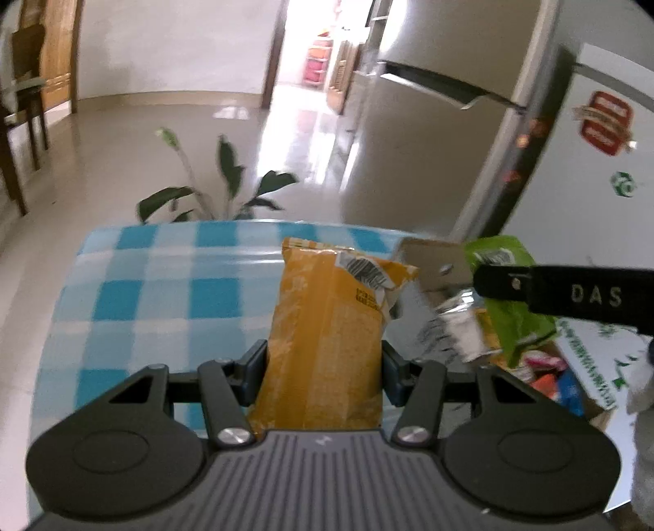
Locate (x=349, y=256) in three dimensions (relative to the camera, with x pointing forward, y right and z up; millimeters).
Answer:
(147, 12, 9)

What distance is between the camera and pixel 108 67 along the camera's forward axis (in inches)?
60.56

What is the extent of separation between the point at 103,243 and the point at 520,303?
1.442 feet

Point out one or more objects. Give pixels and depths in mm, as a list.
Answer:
- potted plant [234, 178]: 672 mm
- orange snack bag [327, 327]: 121 mm
- blue checked table [164, 294]: 289 mm
- green bag [511, 311]: 141 mm
- fridge [429, 135]: 547 mm
- box [433, 262]: 350 mm

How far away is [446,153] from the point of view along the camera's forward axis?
1.653 feet

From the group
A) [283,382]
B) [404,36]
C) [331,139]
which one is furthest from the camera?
[331,139]

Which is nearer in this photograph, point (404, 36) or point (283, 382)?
point (283, 382)

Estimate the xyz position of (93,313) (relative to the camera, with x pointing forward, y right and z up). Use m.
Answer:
(0.248, -0.240, -0.040)

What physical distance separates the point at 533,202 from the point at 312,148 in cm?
150.0

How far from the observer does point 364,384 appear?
0.115 m

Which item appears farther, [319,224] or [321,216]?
[321,216]

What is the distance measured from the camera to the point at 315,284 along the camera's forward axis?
0.440ft

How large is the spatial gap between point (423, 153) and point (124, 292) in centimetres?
58.4

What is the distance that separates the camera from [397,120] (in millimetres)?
675

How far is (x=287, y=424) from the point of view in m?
0.098

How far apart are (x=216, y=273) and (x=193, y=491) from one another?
30.5 centimetres

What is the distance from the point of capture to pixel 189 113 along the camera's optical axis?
178.1 cm

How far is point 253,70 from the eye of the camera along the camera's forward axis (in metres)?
1.932
